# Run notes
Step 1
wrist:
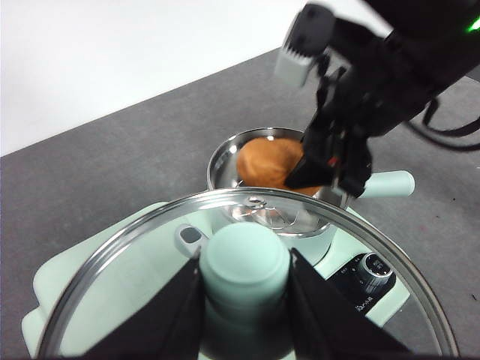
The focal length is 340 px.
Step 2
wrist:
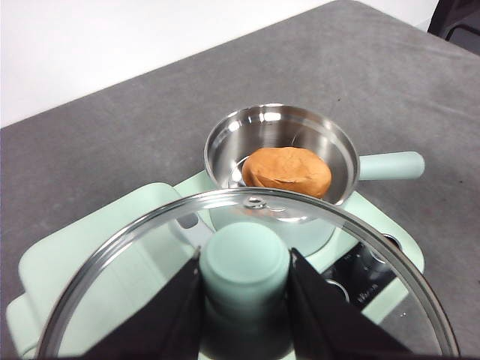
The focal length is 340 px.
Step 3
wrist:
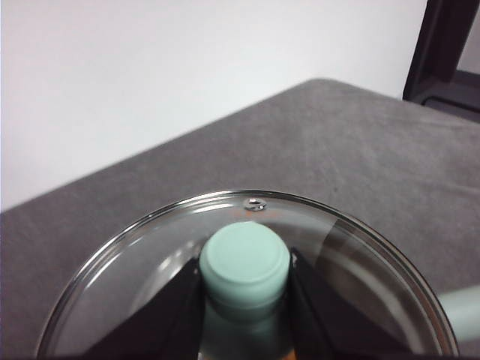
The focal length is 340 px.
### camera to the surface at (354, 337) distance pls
~7 cm

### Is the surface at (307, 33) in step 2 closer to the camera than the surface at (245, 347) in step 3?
no

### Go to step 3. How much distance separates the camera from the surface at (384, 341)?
~7 cm

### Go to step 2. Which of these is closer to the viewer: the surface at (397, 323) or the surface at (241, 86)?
the surface at (397, 323)

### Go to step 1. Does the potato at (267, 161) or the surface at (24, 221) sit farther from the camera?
the surface at (24, 221)

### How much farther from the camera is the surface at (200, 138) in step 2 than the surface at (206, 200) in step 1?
38 cm

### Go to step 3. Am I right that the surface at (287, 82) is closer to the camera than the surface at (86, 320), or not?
no

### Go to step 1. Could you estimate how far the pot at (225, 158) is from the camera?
~39 cm

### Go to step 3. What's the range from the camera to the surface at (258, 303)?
~10 cm

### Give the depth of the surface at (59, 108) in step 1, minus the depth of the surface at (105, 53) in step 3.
13 cm

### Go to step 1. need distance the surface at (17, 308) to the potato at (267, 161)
~35 cm

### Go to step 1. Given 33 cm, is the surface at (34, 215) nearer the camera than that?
no

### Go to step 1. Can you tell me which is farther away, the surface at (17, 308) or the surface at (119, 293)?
the surface at (17, 308)

